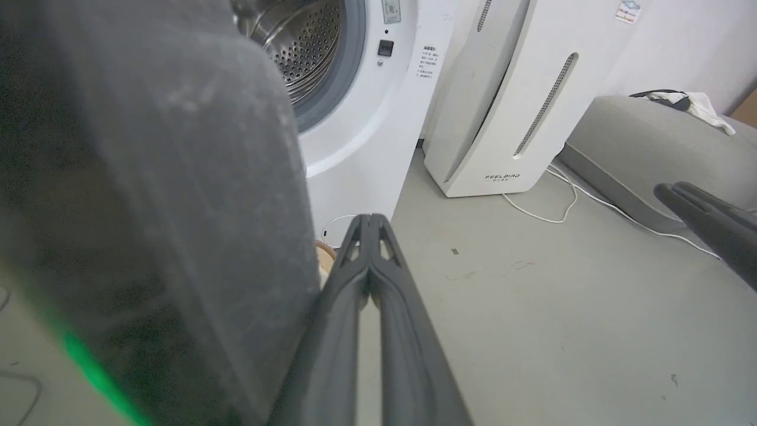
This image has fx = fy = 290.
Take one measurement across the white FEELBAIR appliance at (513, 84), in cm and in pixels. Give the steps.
True size ≈ 41.4 cm
Endpoints: (458, 57), (580, 117)
Size in the image = √((580 − 458)² + (117 − 57)²) = 136 px
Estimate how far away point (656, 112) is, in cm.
111.8
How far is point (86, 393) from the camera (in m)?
0.42
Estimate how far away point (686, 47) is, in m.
1.20
